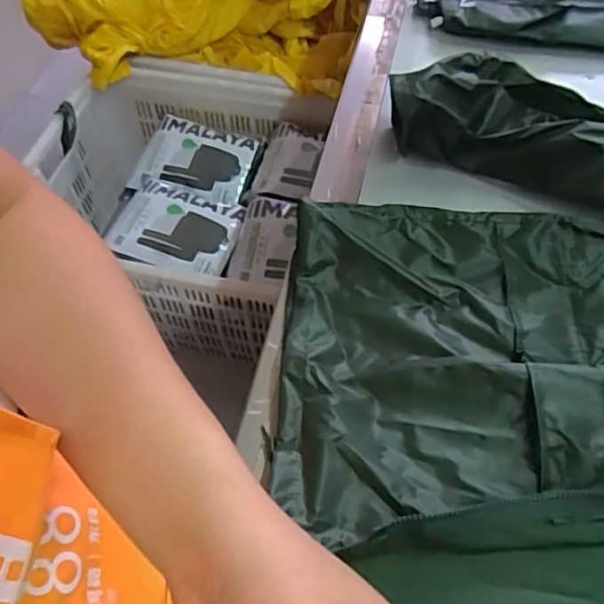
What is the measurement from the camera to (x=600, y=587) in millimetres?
399

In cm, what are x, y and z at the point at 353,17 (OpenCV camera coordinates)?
(12.3, -68.6, 146.8)

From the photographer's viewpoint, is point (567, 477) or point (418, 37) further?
point (418, 37)

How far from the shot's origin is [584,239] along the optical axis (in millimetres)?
554

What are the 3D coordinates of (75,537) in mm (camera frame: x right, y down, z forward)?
(-117, 122, 314)

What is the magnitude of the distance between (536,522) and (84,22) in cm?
138.4

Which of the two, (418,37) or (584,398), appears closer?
(584,398)

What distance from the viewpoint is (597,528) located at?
1.349 ft

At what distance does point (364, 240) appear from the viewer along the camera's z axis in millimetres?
551

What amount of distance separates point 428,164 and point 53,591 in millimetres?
504

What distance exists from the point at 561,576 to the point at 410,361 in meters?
0.180

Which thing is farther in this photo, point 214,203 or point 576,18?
point 214,203

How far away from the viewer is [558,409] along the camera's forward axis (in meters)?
0.448

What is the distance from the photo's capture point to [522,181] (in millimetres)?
598

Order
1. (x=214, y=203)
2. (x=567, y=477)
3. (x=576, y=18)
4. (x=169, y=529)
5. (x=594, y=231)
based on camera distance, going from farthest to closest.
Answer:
(x=214, y=203), (x=576, y=18), (x=594, y=231), (x=567, y=477), (x=169, y=529)

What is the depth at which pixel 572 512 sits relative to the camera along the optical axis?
1.337ft

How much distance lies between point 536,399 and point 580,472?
58 mm

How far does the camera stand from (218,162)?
54.26 inches

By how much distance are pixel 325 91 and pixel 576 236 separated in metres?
0.923

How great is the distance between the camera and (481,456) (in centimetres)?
44.7

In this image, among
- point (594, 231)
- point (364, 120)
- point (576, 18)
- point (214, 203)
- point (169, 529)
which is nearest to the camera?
point (169, 529)

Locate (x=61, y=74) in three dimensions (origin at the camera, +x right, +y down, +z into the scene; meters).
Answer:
(-0.558, -0.529, 1.414)

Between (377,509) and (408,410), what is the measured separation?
80 mm
